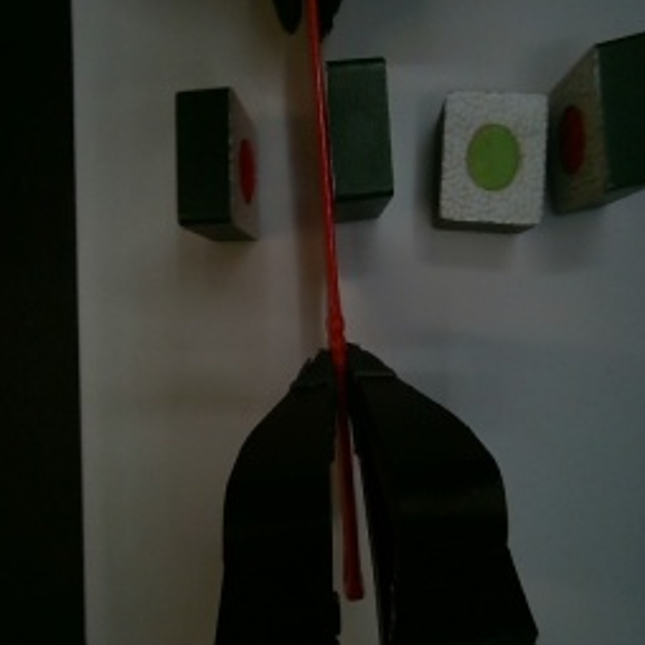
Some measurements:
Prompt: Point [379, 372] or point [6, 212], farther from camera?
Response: point [6, 212]

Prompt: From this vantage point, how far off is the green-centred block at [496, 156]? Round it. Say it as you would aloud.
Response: thirteen centimetres

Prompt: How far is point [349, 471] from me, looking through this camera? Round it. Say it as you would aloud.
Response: eleven centimetres

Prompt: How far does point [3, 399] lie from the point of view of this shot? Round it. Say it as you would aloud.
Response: sixteen centimetres

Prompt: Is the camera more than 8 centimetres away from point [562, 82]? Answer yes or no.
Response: yes

